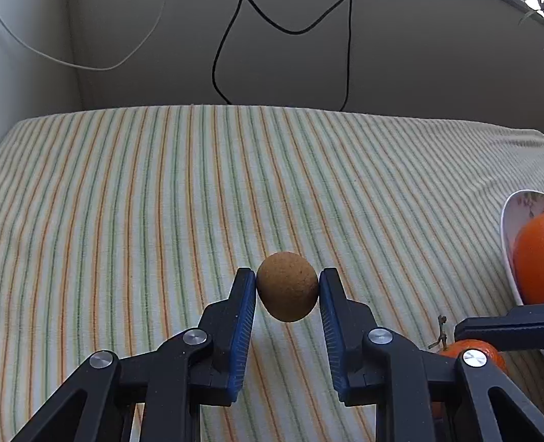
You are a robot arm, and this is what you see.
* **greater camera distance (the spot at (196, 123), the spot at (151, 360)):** The spot at (196, 123).
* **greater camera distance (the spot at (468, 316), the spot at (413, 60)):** The spot at (413, 60).
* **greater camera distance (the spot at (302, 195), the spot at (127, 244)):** The spot at (302, 195).
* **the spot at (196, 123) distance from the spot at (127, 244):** 11 centimeters.
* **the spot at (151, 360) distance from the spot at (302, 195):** 14 centimeters.
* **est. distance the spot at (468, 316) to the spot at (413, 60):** 44 centimeters.
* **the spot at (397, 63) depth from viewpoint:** 43 centimeters.
